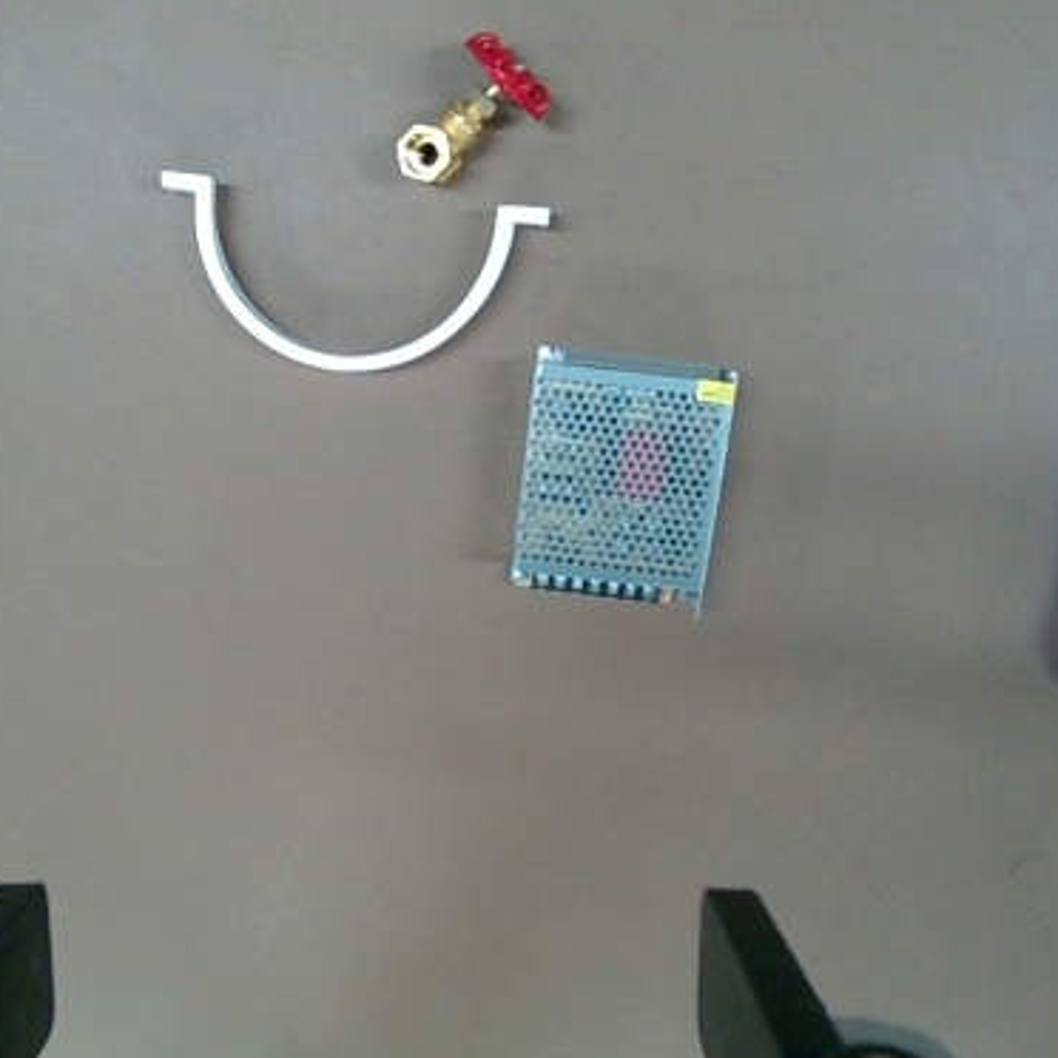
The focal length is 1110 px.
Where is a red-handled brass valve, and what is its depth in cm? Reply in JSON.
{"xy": [430, 152], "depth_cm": 55.3}
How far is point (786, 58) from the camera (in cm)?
54.7
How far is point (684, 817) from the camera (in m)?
0.640
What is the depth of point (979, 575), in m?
0.599
